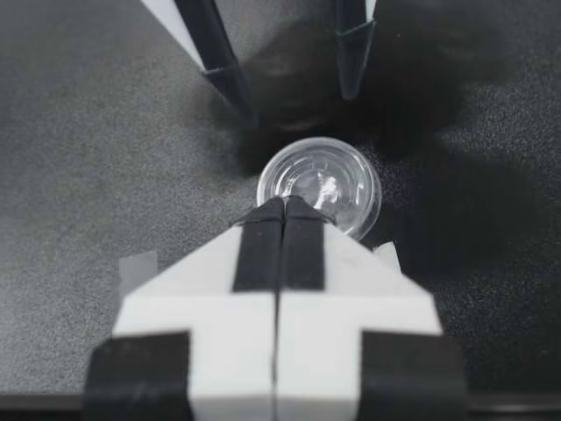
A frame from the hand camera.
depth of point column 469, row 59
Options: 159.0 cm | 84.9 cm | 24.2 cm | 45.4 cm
24.2 cm
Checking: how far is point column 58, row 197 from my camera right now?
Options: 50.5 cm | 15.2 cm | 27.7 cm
27.7 cm
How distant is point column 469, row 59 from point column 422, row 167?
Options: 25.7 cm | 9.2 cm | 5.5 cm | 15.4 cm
5.5 cm
